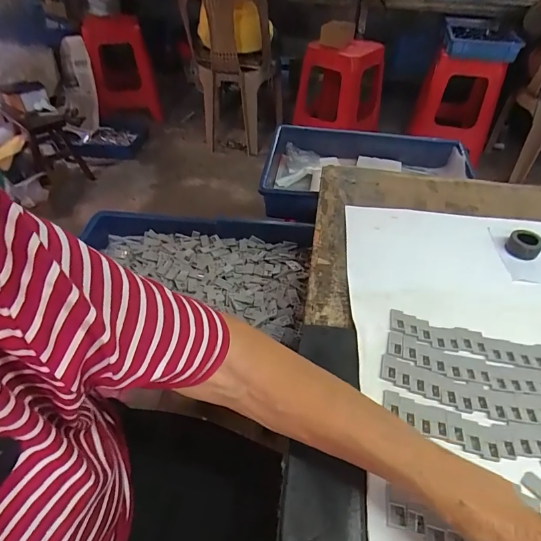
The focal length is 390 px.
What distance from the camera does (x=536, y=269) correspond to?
0.471m

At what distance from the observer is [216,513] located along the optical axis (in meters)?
0.480

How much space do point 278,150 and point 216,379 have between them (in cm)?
84.0

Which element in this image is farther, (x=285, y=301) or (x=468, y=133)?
(x=468, y=133)

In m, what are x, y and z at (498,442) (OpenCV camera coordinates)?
(0.188, 0.142, 0.315)

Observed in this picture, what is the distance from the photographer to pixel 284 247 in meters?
0.709

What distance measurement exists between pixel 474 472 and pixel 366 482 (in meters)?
0.077

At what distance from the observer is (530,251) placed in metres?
0.473

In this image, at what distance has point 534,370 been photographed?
1.194 feet

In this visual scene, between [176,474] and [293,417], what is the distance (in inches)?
12.07

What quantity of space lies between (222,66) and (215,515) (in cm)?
252.3

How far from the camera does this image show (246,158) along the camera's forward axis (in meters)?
2.391

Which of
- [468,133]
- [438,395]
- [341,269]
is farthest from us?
[468,133]

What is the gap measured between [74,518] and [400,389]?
0.881 ft

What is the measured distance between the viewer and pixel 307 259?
0.683m

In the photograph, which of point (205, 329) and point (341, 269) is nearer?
point (205, 329)

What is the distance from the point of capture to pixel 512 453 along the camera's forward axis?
1.019 feet

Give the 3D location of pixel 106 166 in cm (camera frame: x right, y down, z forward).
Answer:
(-108.3, -68.8, 256.7)

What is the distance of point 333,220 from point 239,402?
1.099 feet

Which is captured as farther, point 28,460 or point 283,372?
point 283,372

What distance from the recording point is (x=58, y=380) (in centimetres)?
20.6

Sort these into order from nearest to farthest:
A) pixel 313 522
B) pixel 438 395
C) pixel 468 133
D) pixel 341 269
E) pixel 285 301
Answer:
pixel 313 522 < pixel 438 395 < pixel 341 269 < pixel 285 301 < pixel 468 133

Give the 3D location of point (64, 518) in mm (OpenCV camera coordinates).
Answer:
(-128, 154, 239)
